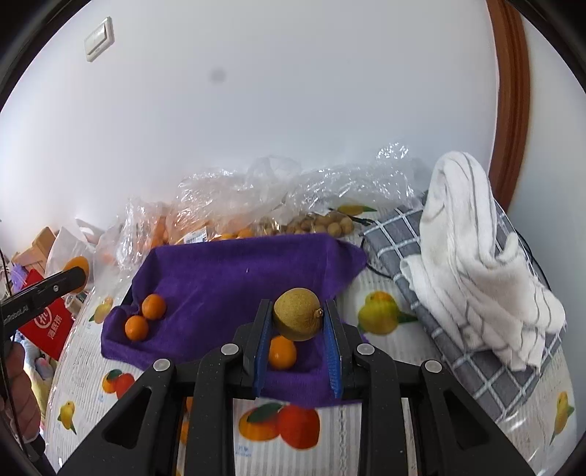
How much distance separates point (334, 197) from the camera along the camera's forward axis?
0.973ft

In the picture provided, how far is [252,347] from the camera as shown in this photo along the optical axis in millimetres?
76

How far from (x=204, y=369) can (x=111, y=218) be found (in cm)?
67.4

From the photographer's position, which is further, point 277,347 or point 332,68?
point 332,68

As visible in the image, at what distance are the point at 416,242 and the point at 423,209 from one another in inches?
2.35

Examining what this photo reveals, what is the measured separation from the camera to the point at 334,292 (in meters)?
0.249

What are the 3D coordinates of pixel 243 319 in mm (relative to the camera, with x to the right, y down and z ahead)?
(-69, 91, 274)

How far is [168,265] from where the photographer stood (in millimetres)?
364

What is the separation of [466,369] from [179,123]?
0.555m

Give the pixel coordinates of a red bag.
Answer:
(46, 322)

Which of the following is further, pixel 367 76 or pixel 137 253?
pixel 137 253

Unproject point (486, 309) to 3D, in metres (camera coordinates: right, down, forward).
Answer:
(0.188, 0.060, 0.159)

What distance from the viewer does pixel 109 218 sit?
19.20 inches

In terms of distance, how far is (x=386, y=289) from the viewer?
0.923 ft

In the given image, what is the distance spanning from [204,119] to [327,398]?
0.448 metres

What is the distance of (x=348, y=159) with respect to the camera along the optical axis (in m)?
0.379

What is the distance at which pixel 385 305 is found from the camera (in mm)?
264

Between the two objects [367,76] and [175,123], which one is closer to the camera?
[367,76]
